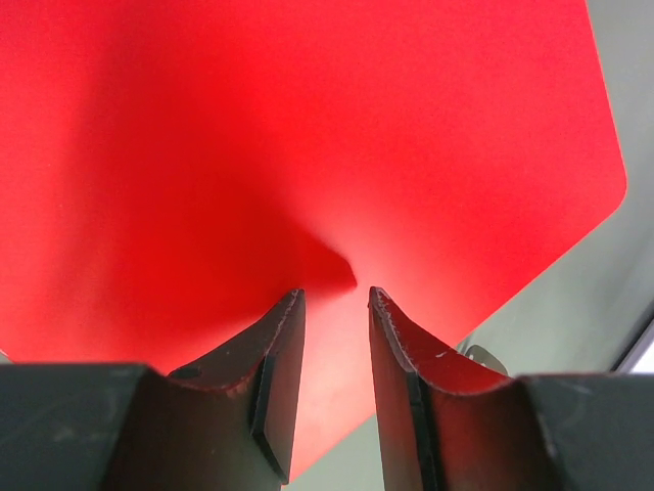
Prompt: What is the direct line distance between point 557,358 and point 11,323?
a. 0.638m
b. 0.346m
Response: b

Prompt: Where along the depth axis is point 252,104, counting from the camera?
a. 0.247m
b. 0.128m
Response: b

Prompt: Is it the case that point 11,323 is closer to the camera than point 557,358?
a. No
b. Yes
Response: b

